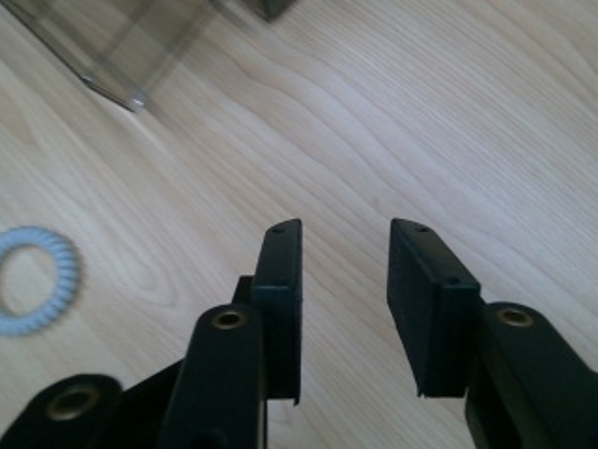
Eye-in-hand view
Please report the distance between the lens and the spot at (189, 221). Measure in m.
0.205 meters
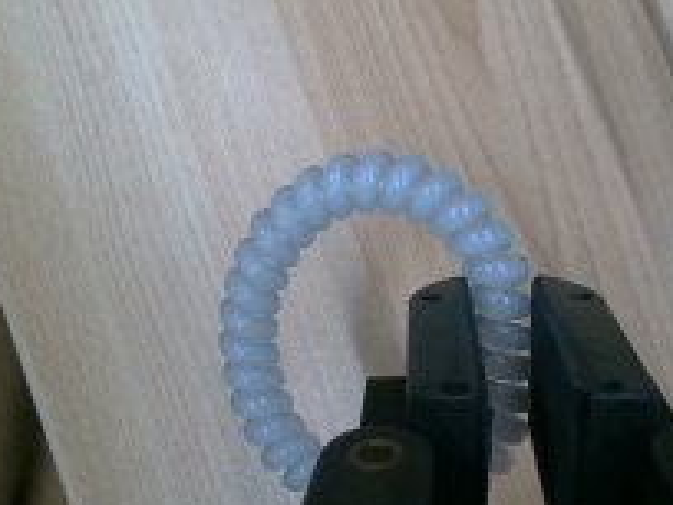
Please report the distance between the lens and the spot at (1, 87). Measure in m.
0.178 meters
